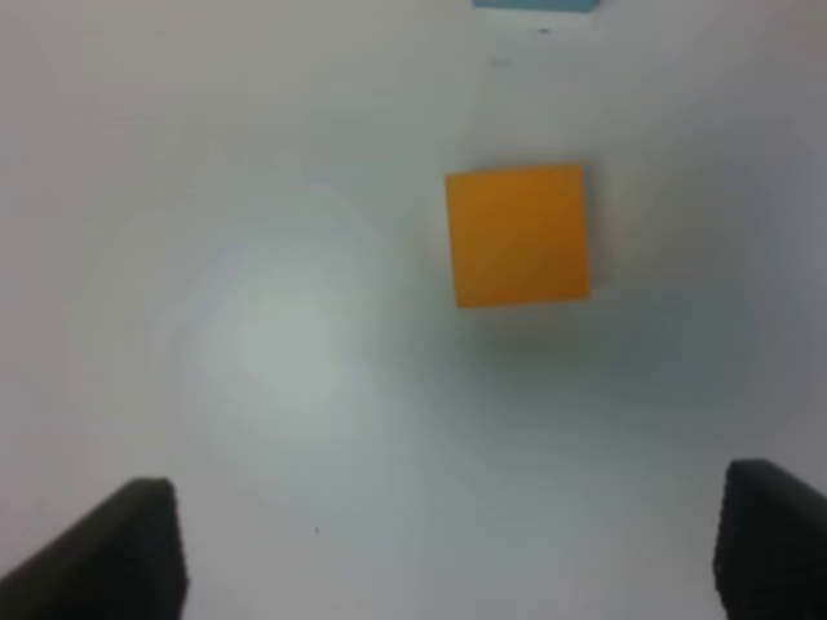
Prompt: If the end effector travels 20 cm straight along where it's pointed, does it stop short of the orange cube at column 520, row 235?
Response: no

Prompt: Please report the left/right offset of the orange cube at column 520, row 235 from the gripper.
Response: 1.3 in to the right

